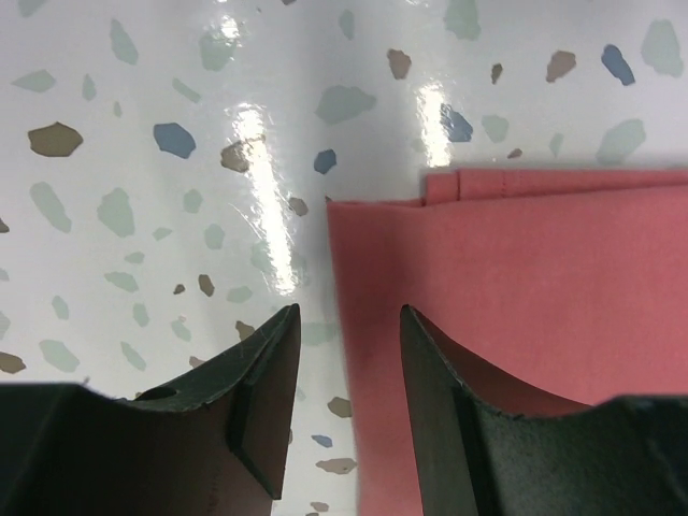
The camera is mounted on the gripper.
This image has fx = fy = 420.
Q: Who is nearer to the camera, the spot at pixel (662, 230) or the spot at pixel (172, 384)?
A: spot at pixel (172, 384)
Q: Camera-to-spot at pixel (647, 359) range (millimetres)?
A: 168
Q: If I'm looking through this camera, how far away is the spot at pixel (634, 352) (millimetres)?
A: 166
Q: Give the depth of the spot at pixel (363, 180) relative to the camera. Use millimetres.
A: 162
